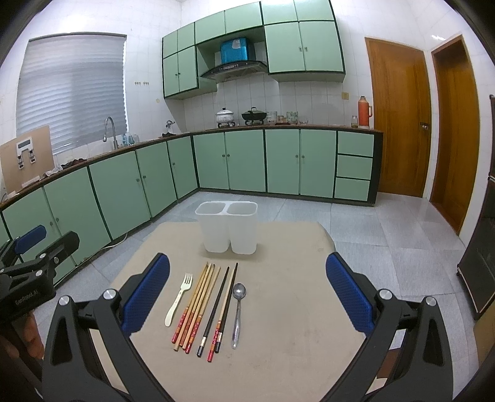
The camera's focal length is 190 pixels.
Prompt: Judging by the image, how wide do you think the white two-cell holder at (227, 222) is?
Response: 14.0 centimeters

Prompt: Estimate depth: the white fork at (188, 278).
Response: 41.3 centimeters

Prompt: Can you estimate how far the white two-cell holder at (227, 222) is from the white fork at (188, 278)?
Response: 16.9 centimeters

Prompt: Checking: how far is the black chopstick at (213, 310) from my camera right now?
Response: 32.6 centimeters

